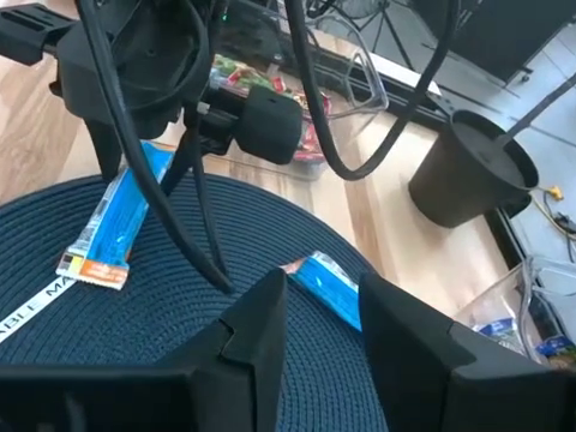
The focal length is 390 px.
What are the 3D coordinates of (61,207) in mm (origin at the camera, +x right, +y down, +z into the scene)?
(-159, -6, 273)

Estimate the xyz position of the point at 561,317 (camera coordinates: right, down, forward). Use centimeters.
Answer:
(28.6, 10.6, 40.5)

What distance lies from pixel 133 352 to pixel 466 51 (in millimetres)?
4422

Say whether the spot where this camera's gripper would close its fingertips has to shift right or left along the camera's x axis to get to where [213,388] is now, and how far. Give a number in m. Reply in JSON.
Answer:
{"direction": "left", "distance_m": 0.017}

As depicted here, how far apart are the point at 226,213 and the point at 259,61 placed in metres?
0.243

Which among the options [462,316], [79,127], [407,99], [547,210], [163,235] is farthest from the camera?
[547,210]

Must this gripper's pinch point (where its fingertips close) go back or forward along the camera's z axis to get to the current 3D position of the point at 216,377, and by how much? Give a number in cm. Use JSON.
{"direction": "back", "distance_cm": 7.0}

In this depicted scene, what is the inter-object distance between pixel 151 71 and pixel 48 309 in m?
0.156

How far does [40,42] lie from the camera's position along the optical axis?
0.208 metres

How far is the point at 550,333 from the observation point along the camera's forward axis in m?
0.403

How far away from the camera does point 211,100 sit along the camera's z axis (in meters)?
0.238

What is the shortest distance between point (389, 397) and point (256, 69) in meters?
0.447

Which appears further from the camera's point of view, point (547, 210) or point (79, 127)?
point (547, 210)

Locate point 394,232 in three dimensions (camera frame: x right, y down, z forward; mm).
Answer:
(115, 18, 423)

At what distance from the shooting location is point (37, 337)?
0.719ft

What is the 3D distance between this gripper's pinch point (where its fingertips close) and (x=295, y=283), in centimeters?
21.5

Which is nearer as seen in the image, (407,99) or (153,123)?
(153,123)

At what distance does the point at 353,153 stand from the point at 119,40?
346 mm

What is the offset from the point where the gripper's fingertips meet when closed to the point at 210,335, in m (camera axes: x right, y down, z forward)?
(-0.024, 0.002, -0.041)

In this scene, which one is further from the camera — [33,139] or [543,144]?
[543,144]

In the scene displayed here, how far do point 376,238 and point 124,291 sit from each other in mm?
249

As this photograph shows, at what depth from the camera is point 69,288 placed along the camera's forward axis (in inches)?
9.56

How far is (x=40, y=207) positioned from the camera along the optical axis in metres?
0.266

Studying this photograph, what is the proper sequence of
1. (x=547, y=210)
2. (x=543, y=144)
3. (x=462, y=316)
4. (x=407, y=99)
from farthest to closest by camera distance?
(x=543, y=144) > (x=547, y=210) > (x=407, y=99) > (x=462, y=316)

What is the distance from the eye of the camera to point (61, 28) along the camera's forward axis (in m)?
0.214

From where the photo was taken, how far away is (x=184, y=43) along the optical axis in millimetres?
187

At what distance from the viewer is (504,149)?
0.439 metres
